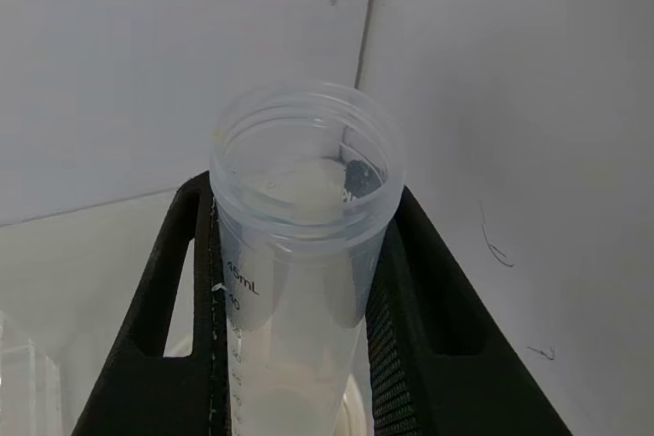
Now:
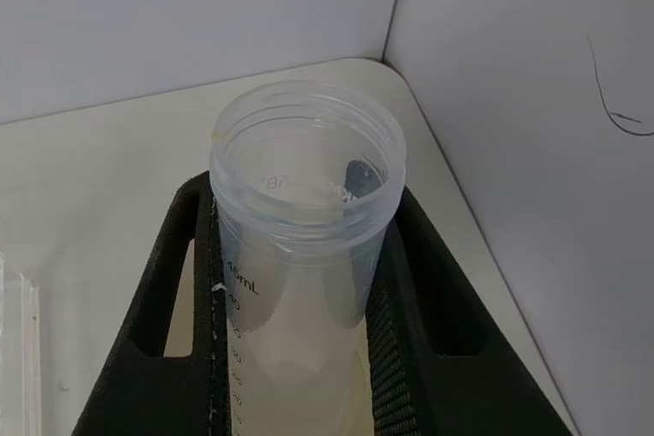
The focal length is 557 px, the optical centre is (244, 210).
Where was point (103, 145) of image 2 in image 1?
[109, 243]
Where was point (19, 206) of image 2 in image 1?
[42, 298]
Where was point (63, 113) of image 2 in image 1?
[76, 216]
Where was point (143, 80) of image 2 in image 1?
[141, 188]
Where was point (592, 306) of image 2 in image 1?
hidden
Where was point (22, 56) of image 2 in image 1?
[44, 179]
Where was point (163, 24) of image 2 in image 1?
[156, 149]
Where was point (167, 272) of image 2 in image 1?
on the gripper
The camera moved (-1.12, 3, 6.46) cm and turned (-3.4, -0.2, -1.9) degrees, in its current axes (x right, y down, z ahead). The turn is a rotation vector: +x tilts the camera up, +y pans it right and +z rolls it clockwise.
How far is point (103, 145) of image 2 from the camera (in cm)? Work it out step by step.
Match in image 1: (109, 243)
Lens distortion: small
Corrected for the turn = (109, 243) rotated by (3.4, 0.2, 1.9) degrees = (111, 205)
Disparity in y = 205 - 145 = 60 px
Pixels from centre = 205 - 210 = -5 px
Depth = (focal length × move down - pixels from centre × move ahead) / disparity = (557 × 3 - (-5) × 6.46) / 60 = (1671 - (-32.3)) / 60 = 1703.3 / 60 = 28.4 cm
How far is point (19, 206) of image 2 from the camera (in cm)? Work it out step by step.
Match in image 1: (42, 298)
Lens distortion: small
Corrected for the turn = (42, 298) rotated by (3.4, 0.2, 1.9) degrees = (43, 258)
Disparity in y = 258 - 206 = 52 px
Pixels from centre = 258 - 210 = 48 px
Depth = (focal length × move down - pixels from centre × move ahead) / disparity = (557 × 3 - 48 × 6.46) / 52 = (1671 - 310.08) / 52 = 1360.92 / 52 = 26.2 cm
